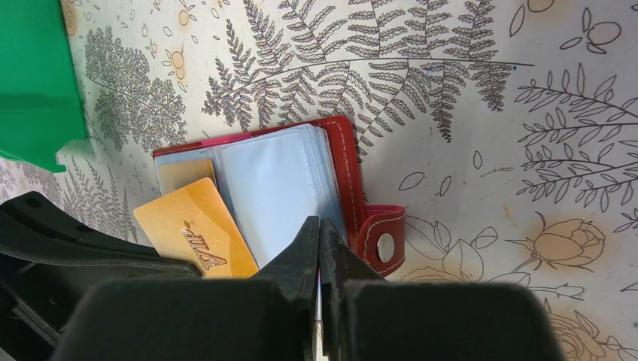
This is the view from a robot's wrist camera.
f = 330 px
**Question:** Where along the depth axis is the spot at pixel x=604, y=249, counting from the camera? Round it.
**Answer:** ~10 cm

**Question:** Compute the depth difference, the spot at pixel x=101, y=50 minus the spot at pixel x=222, y=47. Round it.
**Answer:** ~7 cm

**Question:** Q: distance between the spot at pixel x=366, y=216 and the spot at pixel x=604, y=249? Round it.
**Answer:** ~8 cm

**Question:** Estimate how far the spot at pixel x=474, y=162 lies from the spot at pixel x=101, y=50 in the physical scene. Round it.
**Answer:** ~27 cm

